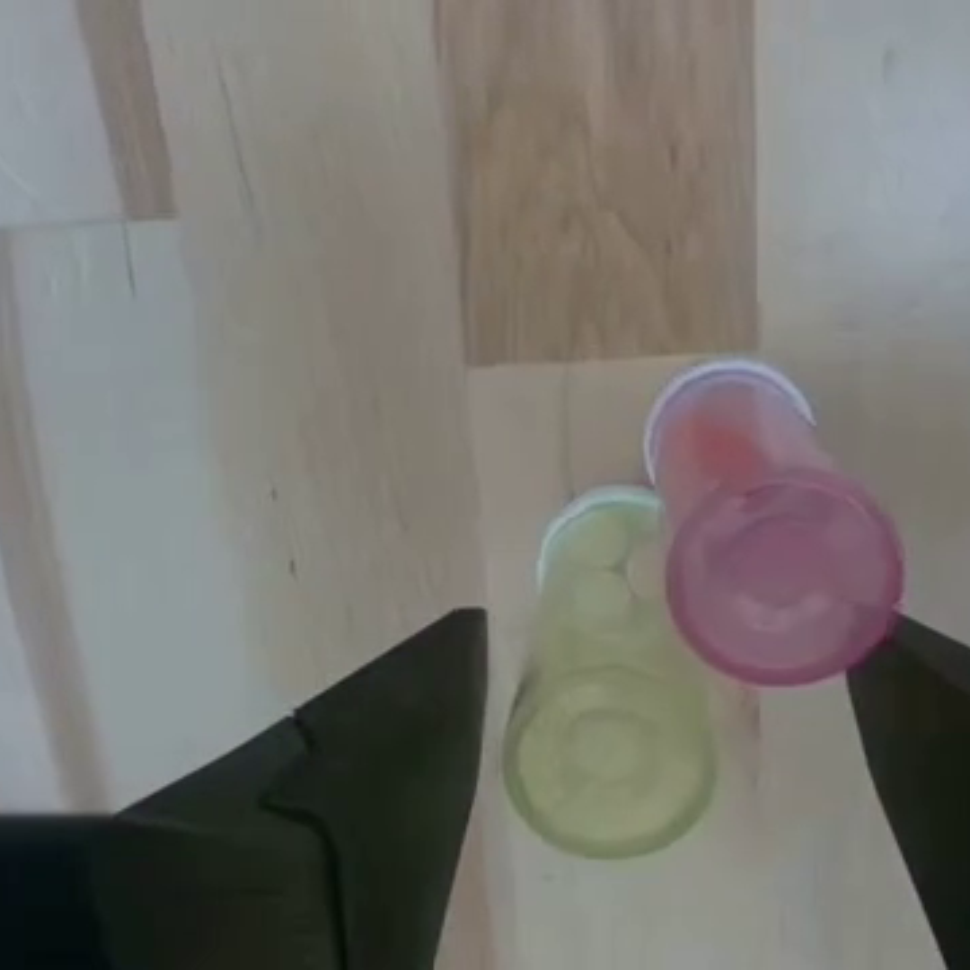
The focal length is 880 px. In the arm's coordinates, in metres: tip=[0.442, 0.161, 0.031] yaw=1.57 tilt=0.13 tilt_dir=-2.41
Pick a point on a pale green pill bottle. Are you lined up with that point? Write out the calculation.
Pale green pill bottle: pixel (607, 715)
Where the gripper would land: (675, 640)
Gap right in the picture ≈ -0.007 m
Gap up in the picture ≈ 0.002 m
Picture right, in the arm's axes = (cos(yaw), sin(yaw)) = (cos(1.57), sin(1.57)) = (0.001, 1.000)
Picture up, in the arm's axes = (-sin(yaw), cos(yaw)) = (-1.000, 0.001)
Move = gap right * picture right + gap up * picture up = -0.007 * (0.001, 1.000) + 0.002 * (-1.000, 0.001) = (-0.002, -0.007) m
Goal = tip + move = (0.442, 0.161) + (-0.002, -0.007) = (0.440, 0.154) m
Distance to move = sqrt((-0.002)^2 + (-0.007)^2) = 0.007 m
Lined up (within 0.02 m)? 0.007 < 0.02, so yes
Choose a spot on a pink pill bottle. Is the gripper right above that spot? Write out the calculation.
Pink pill bottle: pixel (771, 561)
Where the gripper would land: (675, 640)
Gap right in the picture ≈ 0.008 m
Gap up in the picture ≈ 0.019 m
Picture right, in the arm's axes = (cos(yaw), sin(yaw)) = (cos(1.57), sin(1.57)) = (0.001, 1.000)
Picture up, in the arm's axes = (-sin(yaw), cos(yaw)) = (-1.000, 0.001)
Move = gap right * picture right + gap up * picture up = 0.008 * (0.001, 1.000) + 0.019 * (-1.000, 0.001) = (-0.019, 0.008) m
Goal = tip + move = (0.442, 0.161) + (-0.019, 0.008) = (0.423, 0.169) m
Distance to move = sqrt((-0.019)^2 + 0.008^2) = 0.021 m
Lined up (within 0.02 m)? 0.021 >= 0.02, so no
